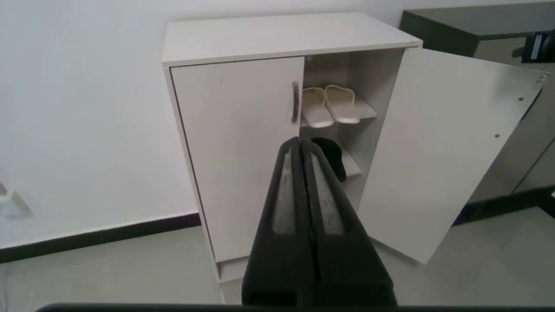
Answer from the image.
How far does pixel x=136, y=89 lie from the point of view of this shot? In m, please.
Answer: Pixel x=136, y=89 sits about 0.763 m away.
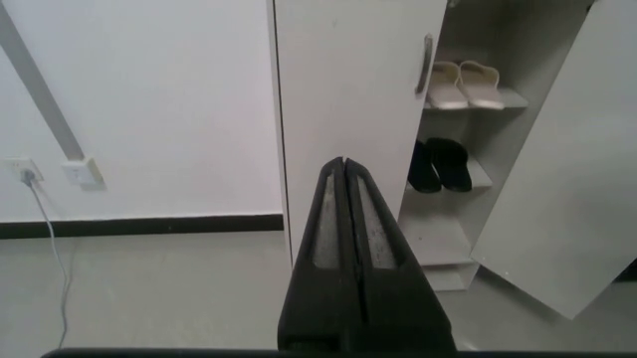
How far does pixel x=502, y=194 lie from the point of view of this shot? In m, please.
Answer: Pixel x=502, y=194 sits about 0.724 m away.
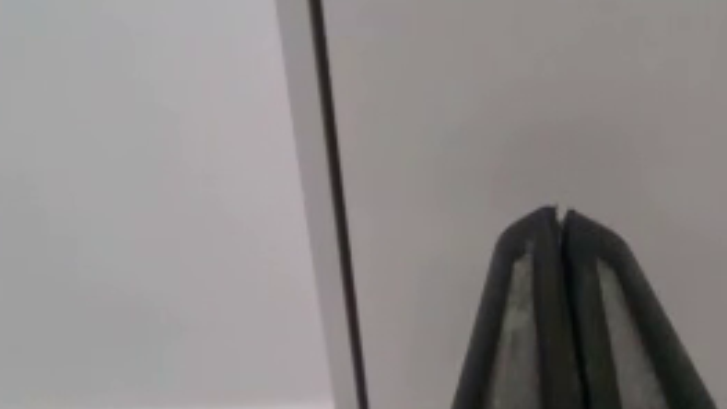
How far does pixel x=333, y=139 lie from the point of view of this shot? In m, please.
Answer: Pixel x=333, y=139 sits about 0.270 m away.
